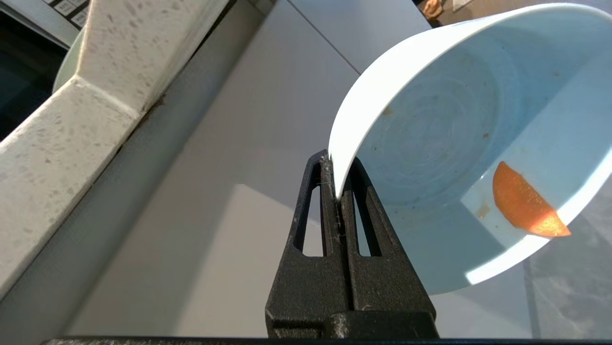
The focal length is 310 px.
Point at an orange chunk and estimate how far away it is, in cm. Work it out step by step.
Pixel: (523, 203)
Endpoints: (510, 223), (539, 194)
Span in the image = √((539 - 510)² + (223 - 194)²) = 41 px
Physical span ≈ 2.0 cm
Distance = focal length · physical span / span in the image = 310 · 2.0 / 41 = 15.1 cm
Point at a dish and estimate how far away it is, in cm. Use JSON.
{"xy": [444, 134], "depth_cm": 16.8}
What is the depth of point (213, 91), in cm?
26.2
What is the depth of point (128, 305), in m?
0.178
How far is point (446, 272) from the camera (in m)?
0.169
